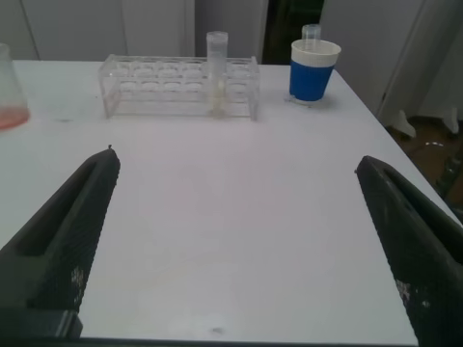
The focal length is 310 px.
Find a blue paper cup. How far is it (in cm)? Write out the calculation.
Location: (313, 53)
Endpoints: (313, 101), (316, 40)
Apparent span = sqrt((316 - 313)^2 + (101 - 40)^2) = 61 px
True span ≈ 9.9 cm
Depth = focal length * true span / apparent span = 310 * 9.9 / 61 = 50.3 cm
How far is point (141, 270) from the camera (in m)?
0.283
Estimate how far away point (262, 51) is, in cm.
122.9
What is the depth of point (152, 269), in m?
0.284
